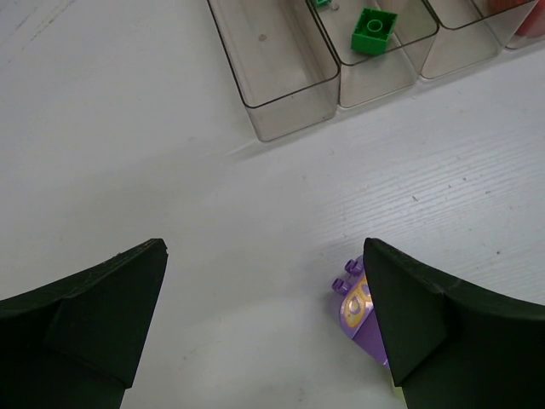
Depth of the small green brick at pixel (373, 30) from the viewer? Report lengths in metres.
0.30

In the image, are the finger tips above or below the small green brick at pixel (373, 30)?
below

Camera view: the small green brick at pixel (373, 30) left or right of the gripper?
right

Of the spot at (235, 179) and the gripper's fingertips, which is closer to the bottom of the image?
the gripper's fingertips

